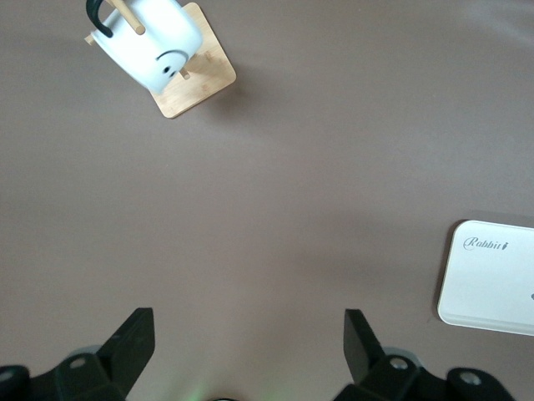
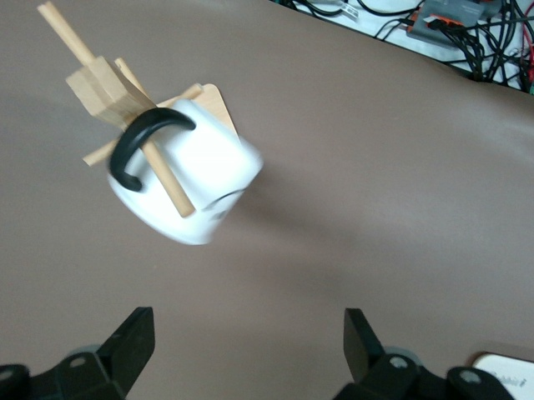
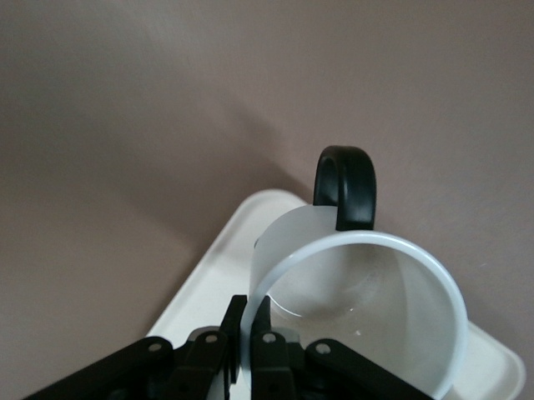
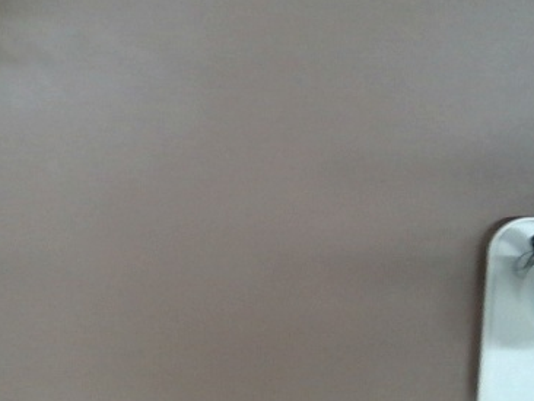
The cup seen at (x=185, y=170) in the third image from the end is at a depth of 24cm.
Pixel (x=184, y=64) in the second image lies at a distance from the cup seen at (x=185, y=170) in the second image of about 34cm.
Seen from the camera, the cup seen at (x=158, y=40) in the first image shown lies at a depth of 33cm.
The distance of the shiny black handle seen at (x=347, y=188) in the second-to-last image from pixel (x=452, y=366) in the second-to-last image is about 9cm.
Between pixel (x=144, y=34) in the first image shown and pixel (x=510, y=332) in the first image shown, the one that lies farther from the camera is pixel (x=510, y=332) in the first image shown.
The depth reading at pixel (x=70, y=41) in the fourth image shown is 52cm.
